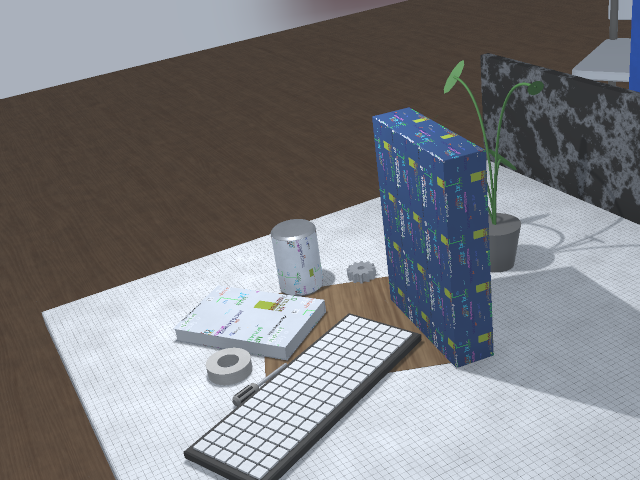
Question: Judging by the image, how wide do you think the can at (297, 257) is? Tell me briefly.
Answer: The breadth of the can at (297, 257) is about 0.07 m.

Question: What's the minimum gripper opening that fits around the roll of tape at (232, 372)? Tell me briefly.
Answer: The span of the roll of tape at (232, 372) from edge to edge is 0.06 m.

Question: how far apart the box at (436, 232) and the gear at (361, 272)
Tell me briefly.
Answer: The straight-line distance between the box at (436, 232) and the gear at (361, 272) is 0.32 m.

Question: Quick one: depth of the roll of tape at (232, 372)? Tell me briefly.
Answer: Measured from the camera, the roll of tape at (232, 372) is 1.17 m away.

